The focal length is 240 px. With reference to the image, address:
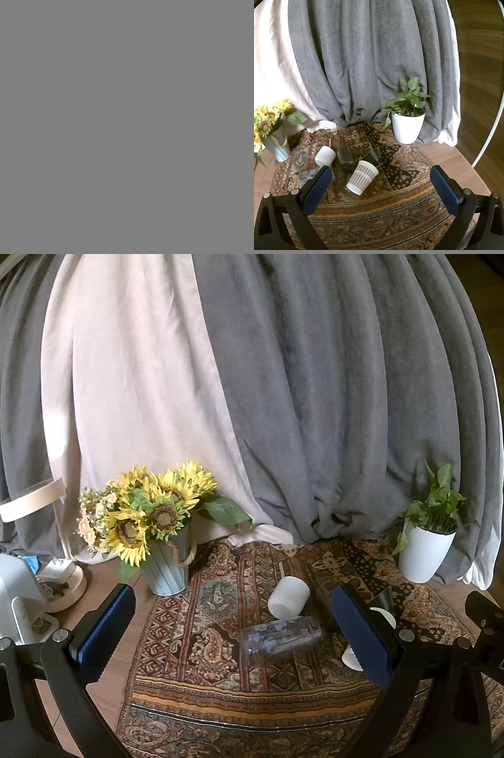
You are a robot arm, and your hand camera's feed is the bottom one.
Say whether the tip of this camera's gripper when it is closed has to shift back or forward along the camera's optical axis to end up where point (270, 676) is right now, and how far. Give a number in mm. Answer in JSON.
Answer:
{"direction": "forward", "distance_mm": 175}

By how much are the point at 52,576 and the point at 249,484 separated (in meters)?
0.577

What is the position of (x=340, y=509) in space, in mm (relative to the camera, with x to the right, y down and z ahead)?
(213, 6, 546)

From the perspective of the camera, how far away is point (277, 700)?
0.262 metres

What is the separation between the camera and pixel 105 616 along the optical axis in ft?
0.240

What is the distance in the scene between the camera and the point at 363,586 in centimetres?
48.5

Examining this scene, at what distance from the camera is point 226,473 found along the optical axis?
1.697ft

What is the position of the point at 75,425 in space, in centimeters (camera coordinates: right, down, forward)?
(-45.9, -22.0, 47.4)

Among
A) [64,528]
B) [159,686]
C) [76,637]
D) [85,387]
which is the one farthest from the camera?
[64,528]

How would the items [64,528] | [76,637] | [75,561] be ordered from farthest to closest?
[75,561], [64,528], [76,637]

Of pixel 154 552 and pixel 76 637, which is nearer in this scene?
pixel 76 637

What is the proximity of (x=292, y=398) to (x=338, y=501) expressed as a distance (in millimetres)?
262

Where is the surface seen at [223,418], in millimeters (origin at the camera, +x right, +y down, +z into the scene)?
(-63, -207, 532)

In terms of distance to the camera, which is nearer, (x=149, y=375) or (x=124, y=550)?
(x=124, y=550)

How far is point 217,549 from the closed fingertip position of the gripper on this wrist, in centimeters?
51.3

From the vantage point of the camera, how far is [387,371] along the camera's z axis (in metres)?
0.429

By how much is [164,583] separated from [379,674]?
0.476m

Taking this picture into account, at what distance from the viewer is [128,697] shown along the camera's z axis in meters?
0.243

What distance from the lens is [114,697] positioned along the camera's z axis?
23.7 centimetres

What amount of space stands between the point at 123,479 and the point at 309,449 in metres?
0.381

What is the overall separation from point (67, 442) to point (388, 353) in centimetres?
82.8

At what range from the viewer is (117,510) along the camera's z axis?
34.8 cm

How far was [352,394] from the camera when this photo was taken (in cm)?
43.6

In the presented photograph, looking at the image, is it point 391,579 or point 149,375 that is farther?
point 391,579

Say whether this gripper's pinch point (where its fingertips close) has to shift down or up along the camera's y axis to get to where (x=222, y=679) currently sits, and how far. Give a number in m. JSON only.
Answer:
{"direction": "down", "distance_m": 0.229}

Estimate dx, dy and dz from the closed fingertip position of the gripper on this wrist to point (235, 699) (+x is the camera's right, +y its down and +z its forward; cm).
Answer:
(-0.8, 24.2, 13.6)

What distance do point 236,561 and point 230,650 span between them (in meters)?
0.269
